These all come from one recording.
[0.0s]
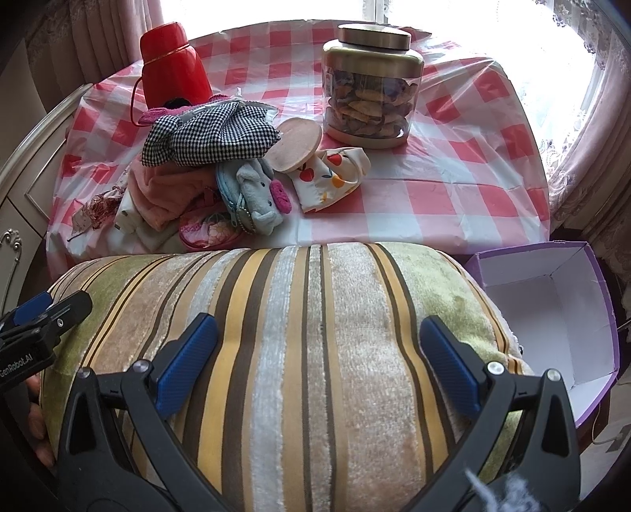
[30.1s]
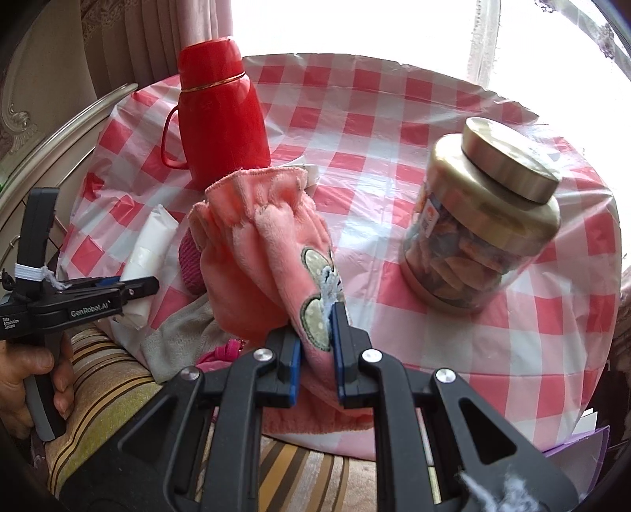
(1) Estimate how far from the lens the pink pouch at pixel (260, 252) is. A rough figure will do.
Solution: 0.11 meters
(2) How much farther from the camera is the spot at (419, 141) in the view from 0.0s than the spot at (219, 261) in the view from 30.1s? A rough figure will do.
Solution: 0.20 meters
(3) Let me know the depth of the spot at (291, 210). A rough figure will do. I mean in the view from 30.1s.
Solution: 0.13 meters
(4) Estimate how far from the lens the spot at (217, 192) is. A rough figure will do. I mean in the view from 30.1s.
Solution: 0.12 meters
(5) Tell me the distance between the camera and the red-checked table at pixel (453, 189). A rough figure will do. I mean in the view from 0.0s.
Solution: 0.27 meters
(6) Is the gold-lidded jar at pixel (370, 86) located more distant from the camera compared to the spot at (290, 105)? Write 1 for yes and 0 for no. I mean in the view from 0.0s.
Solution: 0
